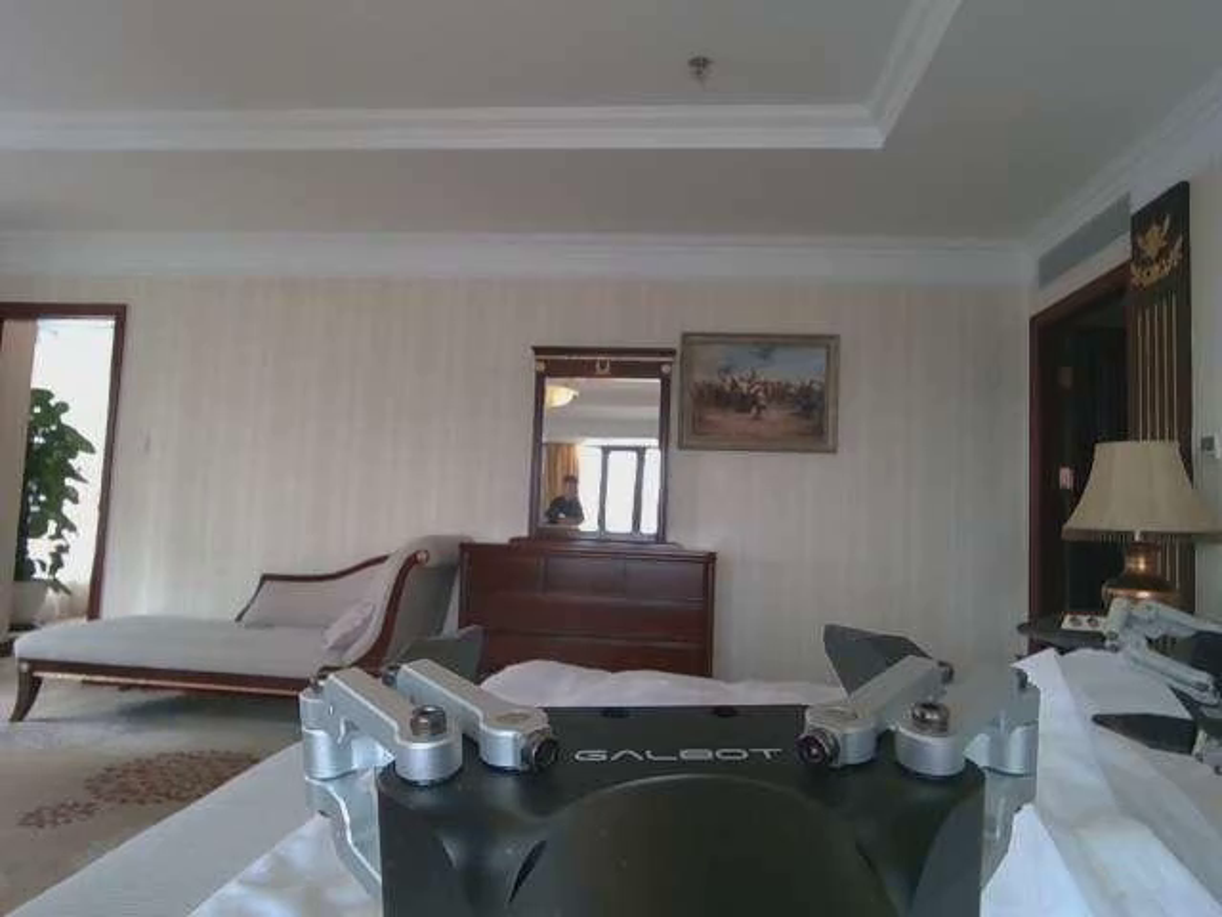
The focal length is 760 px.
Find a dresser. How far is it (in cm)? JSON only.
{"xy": [583, 602], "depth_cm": 341.3}
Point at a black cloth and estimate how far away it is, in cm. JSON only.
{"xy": [566, 511], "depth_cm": 389.0}
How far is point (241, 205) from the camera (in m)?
3.754
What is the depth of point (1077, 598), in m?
3.437
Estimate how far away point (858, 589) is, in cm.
378.3
